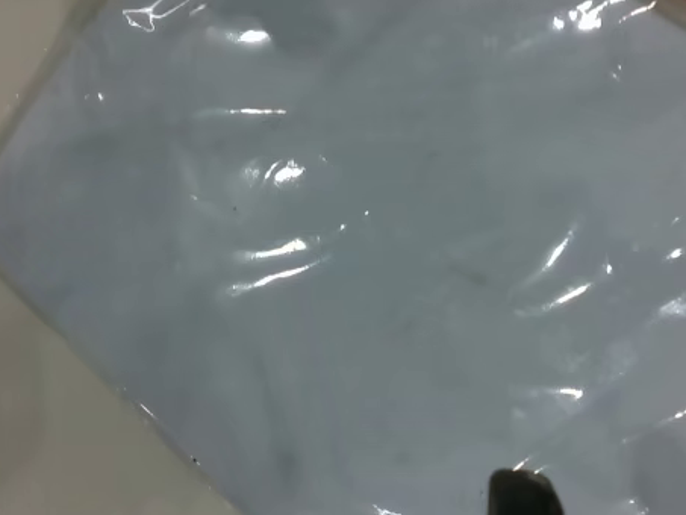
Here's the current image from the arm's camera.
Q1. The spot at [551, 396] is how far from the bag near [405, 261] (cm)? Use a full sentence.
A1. A straight line from the bag near [405, 261] to the spot at [551, 396] would be 7 cm long.

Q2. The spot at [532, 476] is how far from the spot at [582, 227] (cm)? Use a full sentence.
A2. A straight line from the spot at [582, 227] to the spot at [532, 476] would be 8 cm long.

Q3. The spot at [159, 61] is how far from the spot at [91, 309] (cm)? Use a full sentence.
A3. A straight line from the spot at [91, 309] to the spot at [159, 61] would be 10 cm long.

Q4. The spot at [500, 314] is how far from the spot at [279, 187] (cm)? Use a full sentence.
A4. A straight line from the spot at [279, 187] to the spot at [500, 314] would be 9 cm long.

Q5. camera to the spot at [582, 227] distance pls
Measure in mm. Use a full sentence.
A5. The range from the camera to the spot at [582, 227] is 292 mm.

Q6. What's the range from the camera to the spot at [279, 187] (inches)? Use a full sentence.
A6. From the lens, the spot at [279, 187] is about 13 in away.

